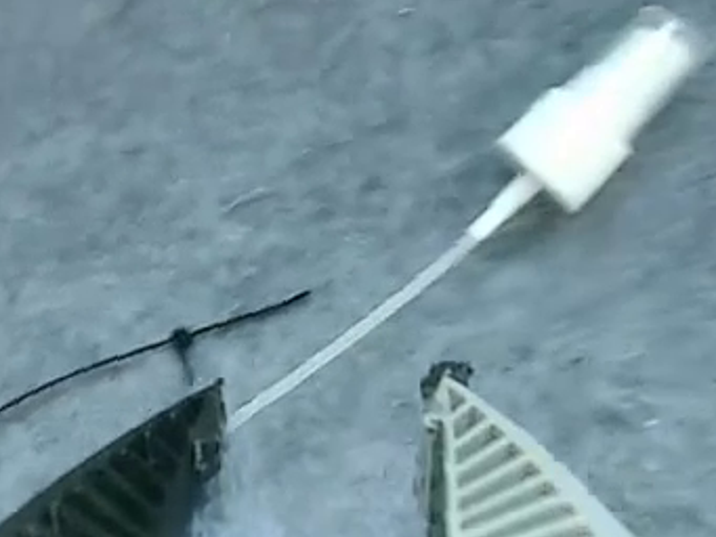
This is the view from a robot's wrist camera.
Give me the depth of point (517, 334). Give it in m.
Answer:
Somewhere near 0.23 m.
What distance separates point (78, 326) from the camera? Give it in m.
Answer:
Around 0.24 m.
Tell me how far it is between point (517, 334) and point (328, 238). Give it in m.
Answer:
The distance is about 0.05 m.
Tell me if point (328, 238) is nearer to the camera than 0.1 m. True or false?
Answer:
False.
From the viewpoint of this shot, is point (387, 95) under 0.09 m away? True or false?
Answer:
False.
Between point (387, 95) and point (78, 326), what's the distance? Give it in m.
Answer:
roughly 0.10 m
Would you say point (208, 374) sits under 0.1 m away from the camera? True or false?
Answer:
False.
